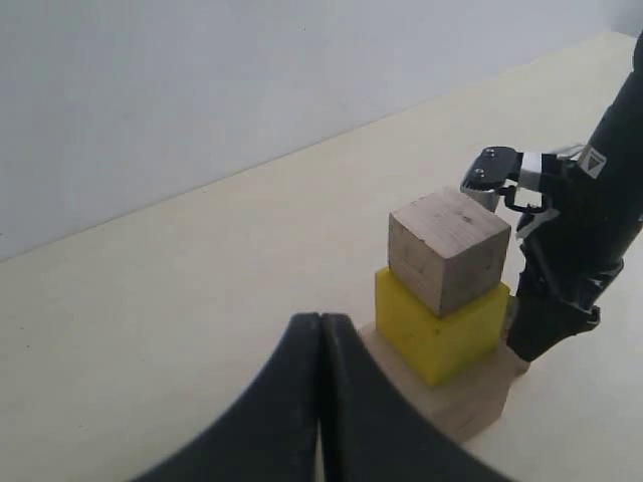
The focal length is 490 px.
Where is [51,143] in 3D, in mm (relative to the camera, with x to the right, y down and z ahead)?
(-298, -84, 555)

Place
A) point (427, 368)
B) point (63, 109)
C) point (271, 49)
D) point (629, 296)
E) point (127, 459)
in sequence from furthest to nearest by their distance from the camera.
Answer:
point (271, 49), point (63, 109), point (629, 296), point (127, 459), point (427, 368)

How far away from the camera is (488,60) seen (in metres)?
0.846

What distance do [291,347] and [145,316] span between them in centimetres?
45.2

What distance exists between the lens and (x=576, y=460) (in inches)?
14.39

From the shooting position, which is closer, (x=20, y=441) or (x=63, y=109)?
(x=20, y=441)

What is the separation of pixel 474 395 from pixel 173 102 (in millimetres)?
465

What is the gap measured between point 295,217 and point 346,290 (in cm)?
13.9

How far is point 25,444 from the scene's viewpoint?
1.349 ft

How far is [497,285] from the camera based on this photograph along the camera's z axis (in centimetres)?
31.2

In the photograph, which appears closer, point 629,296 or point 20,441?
point 20,441

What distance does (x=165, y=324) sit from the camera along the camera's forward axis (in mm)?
497

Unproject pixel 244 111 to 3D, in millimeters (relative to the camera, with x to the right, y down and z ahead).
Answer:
(-100, -142, 657)

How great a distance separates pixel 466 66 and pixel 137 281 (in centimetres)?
61.6

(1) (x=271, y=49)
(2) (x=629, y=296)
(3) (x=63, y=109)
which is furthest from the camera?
(1) (x=271, y=49)

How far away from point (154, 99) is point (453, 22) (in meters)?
0.464

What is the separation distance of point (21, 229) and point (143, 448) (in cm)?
32.9

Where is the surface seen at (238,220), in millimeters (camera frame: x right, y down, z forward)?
(-101, 2, 617)

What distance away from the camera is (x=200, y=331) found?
19.16 inches

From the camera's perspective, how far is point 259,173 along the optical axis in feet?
2.283

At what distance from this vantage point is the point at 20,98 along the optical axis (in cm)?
51.6

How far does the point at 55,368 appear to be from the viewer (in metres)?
0.468

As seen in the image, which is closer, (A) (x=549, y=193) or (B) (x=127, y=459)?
(A) (x=549, y=193)
